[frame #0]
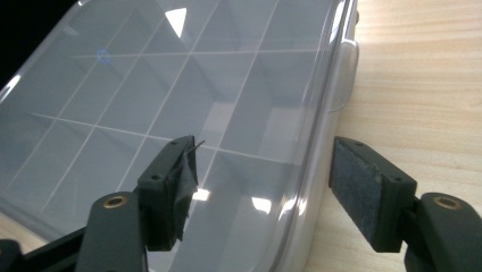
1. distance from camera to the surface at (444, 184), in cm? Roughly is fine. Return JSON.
{"result_cm": 16}
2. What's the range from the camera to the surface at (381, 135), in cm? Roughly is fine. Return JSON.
{"result_cm": 18}
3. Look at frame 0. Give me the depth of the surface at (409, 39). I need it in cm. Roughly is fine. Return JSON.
{"result_cm": 21}
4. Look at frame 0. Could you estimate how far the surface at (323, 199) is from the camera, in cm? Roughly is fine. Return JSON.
{"result_cm": 18}
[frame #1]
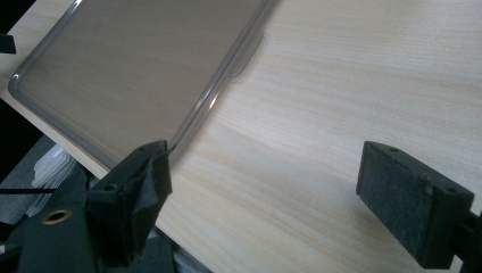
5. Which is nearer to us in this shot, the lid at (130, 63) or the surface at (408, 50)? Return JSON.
{"result": "surface at (408, 50)"}
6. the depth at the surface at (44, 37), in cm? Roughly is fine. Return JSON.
{"result_cm": 36}
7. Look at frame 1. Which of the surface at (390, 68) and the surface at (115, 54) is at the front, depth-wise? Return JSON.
{"result": "surface at (390, 68)"}
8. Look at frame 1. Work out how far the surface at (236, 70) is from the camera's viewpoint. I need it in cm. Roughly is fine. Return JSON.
{"result_cm": 19}
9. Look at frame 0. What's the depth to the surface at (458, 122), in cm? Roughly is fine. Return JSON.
{"result_cm": 17}
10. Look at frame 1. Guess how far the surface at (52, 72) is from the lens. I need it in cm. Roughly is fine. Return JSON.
{"result_cm": 31}
